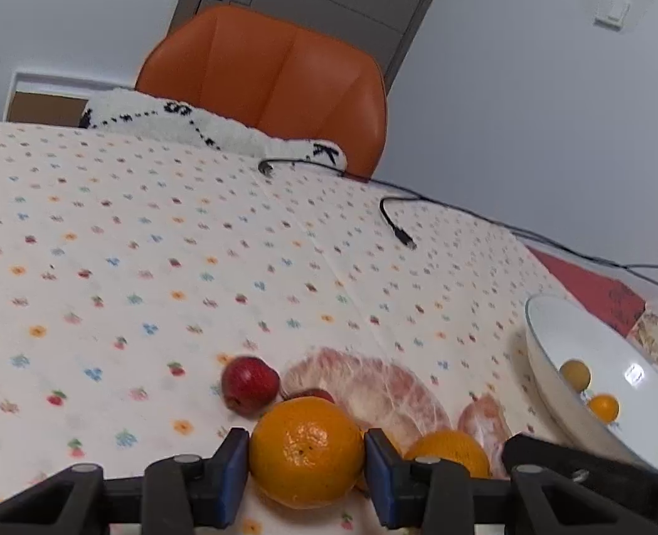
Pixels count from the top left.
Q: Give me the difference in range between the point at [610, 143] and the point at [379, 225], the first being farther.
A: Approximately 52.1 centimeters.
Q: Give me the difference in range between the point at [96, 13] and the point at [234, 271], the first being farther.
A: Approximately 94.1 centimeters.
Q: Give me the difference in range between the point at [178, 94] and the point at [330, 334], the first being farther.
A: Approximately 52.2 centimeters.
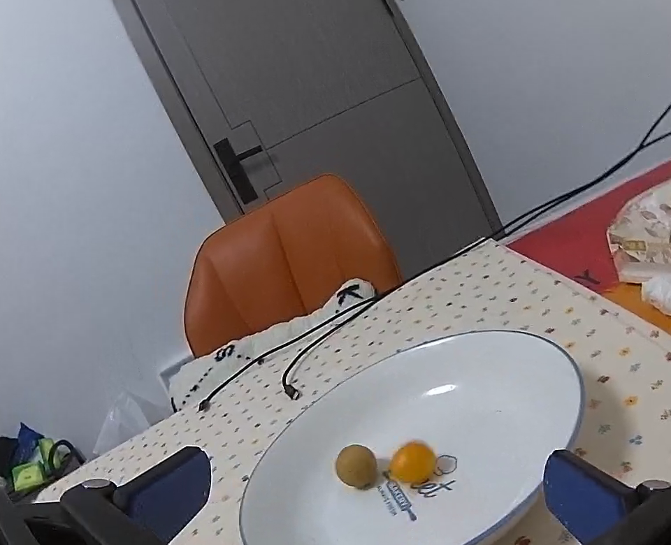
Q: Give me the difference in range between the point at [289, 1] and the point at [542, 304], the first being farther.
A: Approximately 125.2 centimeters.
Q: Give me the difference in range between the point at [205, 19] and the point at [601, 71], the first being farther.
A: Approximately 73.8 centimeters.
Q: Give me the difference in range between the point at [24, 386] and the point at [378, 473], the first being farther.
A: Approximately 145.3 centimeters.
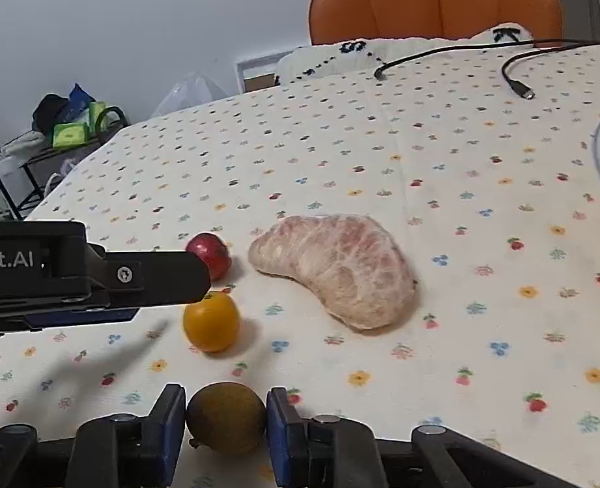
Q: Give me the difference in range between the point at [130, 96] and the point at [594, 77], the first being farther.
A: Approximately 141.5 centimeters.
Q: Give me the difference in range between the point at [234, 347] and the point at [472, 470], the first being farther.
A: Approximately 12.1 centimeters.
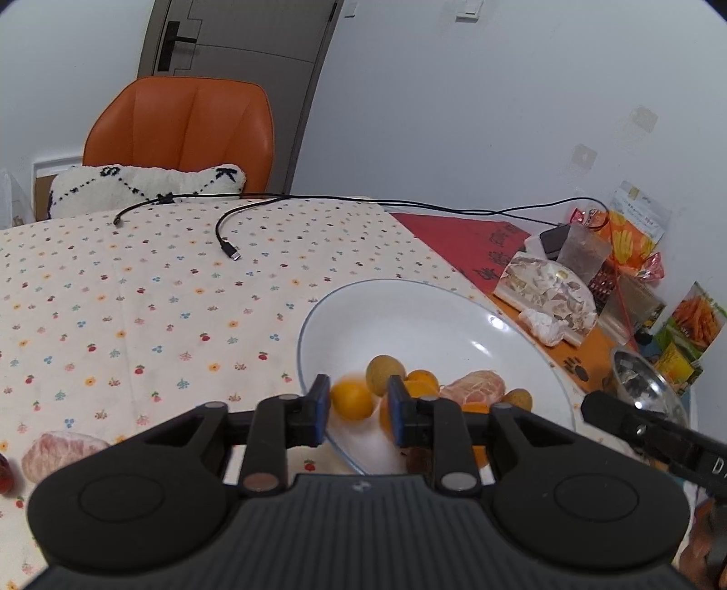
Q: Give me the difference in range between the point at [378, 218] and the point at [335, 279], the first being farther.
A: Approximately 17.2 centimeters.
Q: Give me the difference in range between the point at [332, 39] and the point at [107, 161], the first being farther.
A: Approximately 73.2 centimeters.
